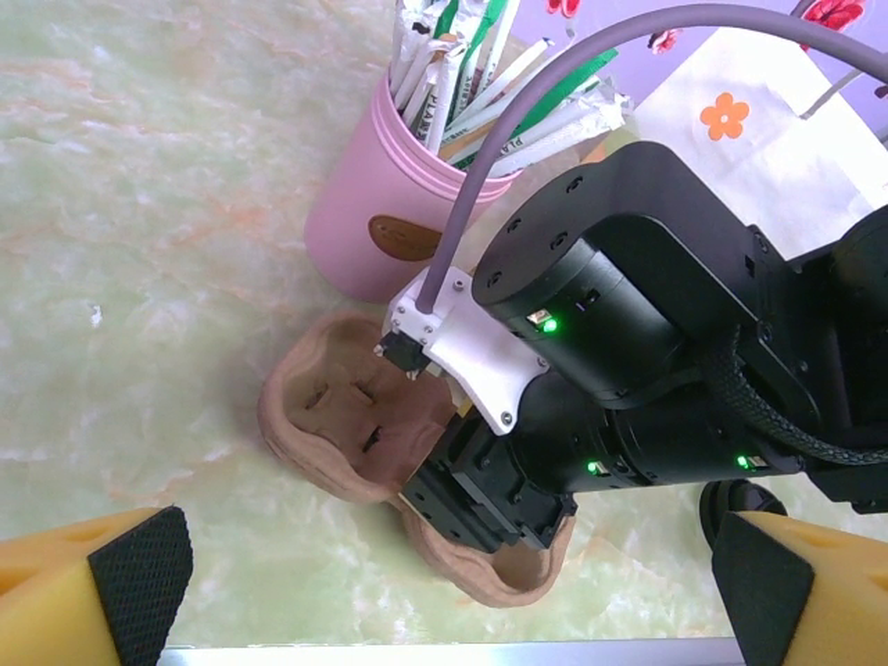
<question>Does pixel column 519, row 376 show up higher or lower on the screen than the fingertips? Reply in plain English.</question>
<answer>Pixel column 519, row 376 is higher in the frame.</answer>
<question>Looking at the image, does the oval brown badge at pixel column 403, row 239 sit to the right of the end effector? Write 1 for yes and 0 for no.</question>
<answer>0</answer>
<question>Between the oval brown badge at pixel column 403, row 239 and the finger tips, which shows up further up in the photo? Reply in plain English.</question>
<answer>In the photo, the oval brown badge at pixel column 403, row 239 appears further up.</answer>
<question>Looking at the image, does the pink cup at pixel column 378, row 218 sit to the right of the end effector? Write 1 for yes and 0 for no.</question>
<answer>0</answer>
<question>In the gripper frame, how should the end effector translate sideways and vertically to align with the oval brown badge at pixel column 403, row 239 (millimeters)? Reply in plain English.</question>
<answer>To line the gripper up with the oval brown badge at pixel column 403, row 239 in its own frame, it should move 33 millimeters left and 49 millimeters down.</answer>
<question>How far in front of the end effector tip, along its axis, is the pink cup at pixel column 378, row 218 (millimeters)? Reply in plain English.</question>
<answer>Counting only the direction the gripper points, the pink cup at pixel column 378, row 218 is ahead of the jaw tips by 272 millimeters.</answer>
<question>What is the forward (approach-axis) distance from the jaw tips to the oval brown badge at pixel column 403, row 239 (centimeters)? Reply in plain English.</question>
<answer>The gripper's remaining advance to be level with the oval brown badge at pixel column 403, row 239 is 27.4 centimeters.</answer>
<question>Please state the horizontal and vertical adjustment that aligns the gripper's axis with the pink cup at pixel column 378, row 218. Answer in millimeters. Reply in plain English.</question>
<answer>To line the gripper up with the pink cup at pixel column 378, row 218 in its own frame, it should move 49 millimeters left and 35 millimeters down.</answer>
